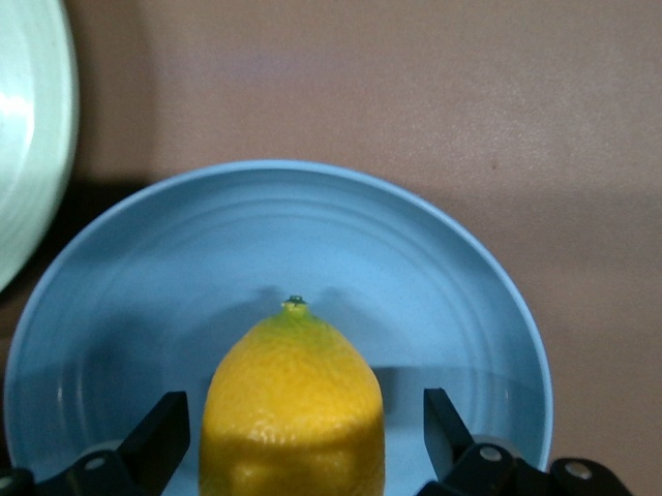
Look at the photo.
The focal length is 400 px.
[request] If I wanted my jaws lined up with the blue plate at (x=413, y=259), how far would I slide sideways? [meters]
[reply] right by 0.040
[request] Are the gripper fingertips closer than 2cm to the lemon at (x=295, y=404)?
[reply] No
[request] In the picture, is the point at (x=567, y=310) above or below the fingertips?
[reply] Above
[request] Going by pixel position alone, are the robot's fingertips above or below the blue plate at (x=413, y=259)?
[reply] Below
